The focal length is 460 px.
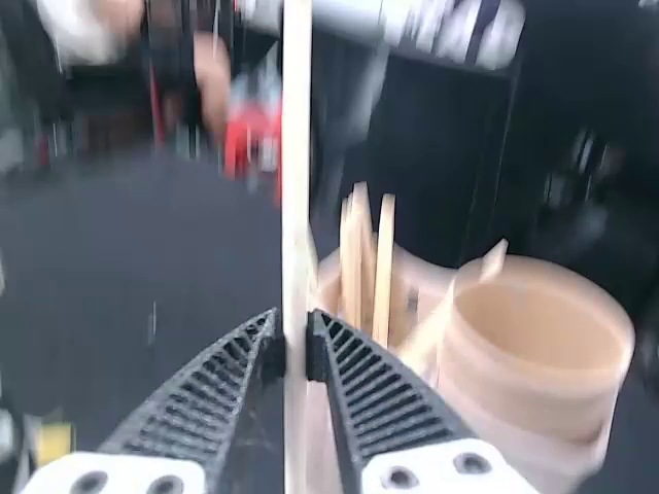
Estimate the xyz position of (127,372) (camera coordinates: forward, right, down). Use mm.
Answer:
(344, -158, 92)

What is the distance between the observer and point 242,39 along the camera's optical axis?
207.3 centimetres

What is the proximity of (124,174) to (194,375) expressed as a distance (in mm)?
527

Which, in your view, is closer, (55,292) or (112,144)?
(55,292)

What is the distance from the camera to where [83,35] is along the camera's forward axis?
153.5 cm

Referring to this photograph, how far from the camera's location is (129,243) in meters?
0.457

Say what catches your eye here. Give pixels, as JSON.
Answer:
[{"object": "cups", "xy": [535, 341]}]

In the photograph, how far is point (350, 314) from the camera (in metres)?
0.285

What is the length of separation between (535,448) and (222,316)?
0.901 ft

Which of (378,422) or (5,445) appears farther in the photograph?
(5,445)

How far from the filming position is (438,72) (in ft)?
2.588

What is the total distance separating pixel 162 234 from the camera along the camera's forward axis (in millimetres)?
476

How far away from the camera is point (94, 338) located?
0.363 meters

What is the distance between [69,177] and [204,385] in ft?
1.761

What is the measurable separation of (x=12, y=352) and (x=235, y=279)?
6.93 inches

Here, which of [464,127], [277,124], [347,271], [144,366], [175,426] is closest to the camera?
[175,426]

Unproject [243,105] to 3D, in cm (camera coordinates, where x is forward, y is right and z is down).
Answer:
(176.3, -36.9, -53.8)

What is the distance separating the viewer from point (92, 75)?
5.300 ft
